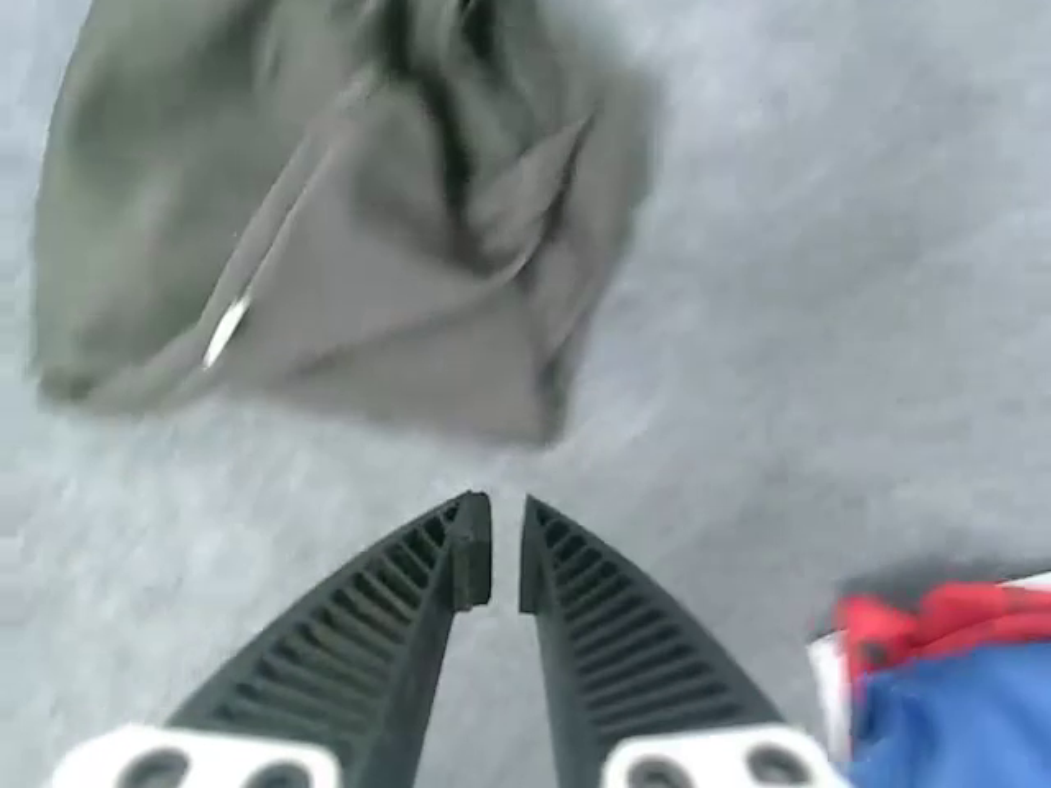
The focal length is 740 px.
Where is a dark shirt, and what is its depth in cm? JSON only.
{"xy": [330, 248], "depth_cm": 24.8}
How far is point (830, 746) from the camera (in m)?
0.29
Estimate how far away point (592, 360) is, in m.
0.26
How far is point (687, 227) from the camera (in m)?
0.26
